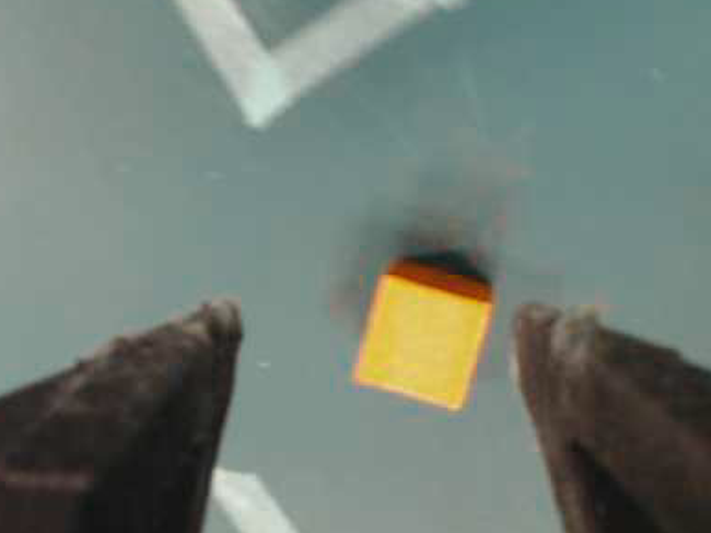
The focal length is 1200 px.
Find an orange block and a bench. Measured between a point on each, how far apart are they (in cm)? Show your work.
Orange block: pixel (426, 334), depth ≈ 27.9 cm
Bench: pixel (700, 80), depth ≈ 28.0 cm
Difference across the image ≈ 8.8 cm
Depth difference = 28.0 - 27.9 = 0.1 cm
Total distance = sqrt(difference across the image^2 + depth difference^2) = sqrt(8.8^2 + 0.1^2) = 8.8 cm
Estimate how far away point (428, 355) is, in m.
0.28
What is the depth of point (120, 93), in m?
0.30
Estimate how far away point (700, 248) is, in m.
0.29
